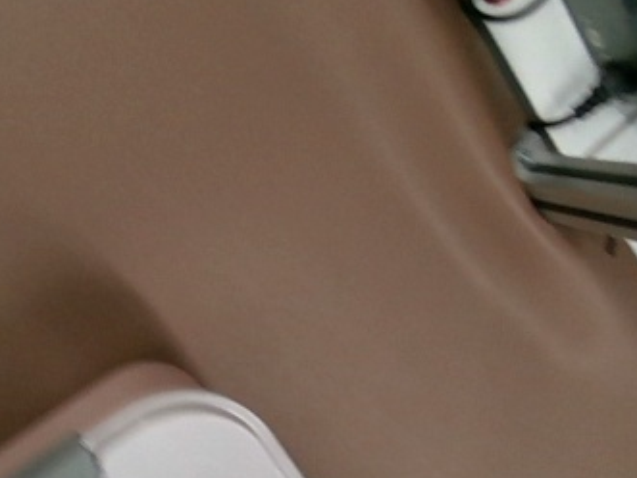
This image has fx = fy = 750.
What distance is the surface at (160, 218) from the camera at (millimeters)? 533 mm.
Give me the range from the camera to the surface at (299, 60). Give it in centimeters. 55.0 cm.
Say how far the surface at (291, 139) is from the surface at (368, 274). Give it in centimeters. 12.4 cm.
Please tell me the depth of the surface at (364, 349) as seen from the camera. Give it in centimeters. 61.0 cm.
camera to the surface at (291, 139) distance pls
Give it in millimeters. 558 mm.
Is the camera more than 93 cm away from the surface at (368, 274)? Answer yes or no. No.
